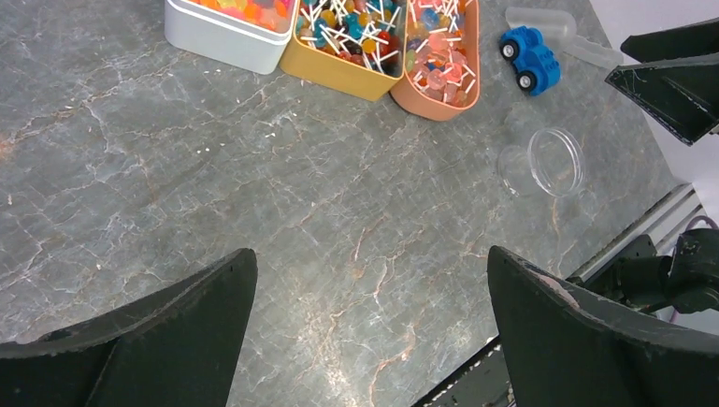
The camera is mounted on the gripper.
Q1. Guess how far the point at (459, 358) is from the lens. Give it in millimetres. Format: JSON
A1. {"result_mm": 412}

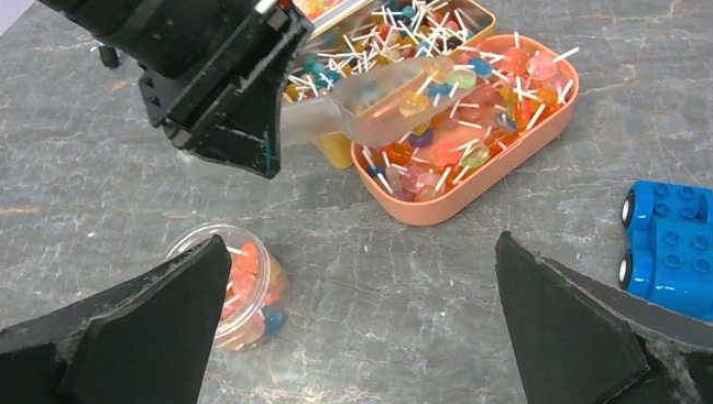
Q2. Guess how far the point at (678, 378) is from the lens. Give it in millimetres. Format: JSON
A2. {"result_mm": 62}

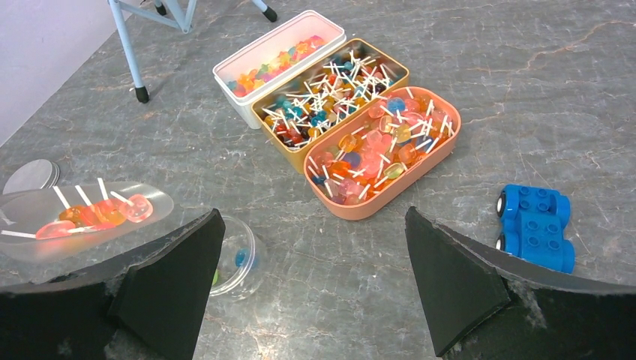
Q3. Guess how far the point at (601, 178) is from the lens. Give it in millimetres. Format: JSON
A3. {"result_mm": 345}

